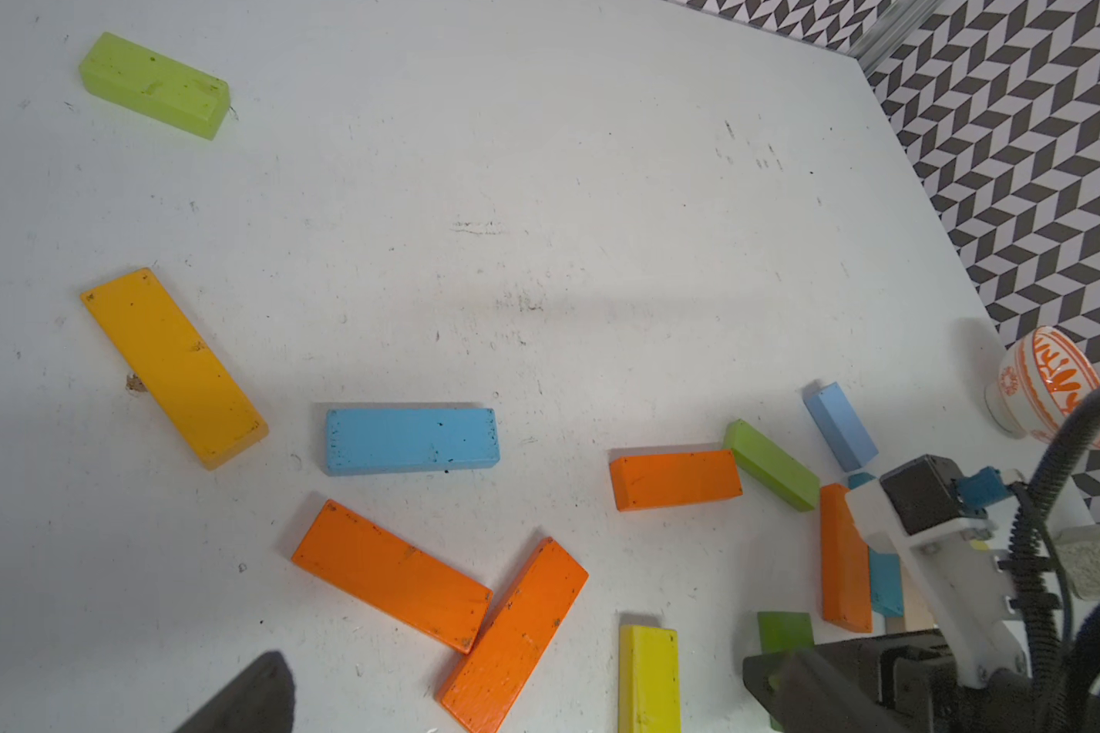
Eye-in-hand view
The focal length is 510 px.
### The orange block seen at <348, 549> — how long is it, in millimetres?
Somewhere around 89 millimetres.

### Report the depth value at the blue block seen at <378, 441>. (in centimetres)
It's about 25.8 centimetres away.

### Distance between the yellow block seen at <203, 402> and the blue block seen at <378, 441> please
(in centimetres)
They're about 8.0 centimetres apart.

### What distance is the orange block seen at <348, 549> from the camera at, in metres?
Its depth is about 0.235 metres.

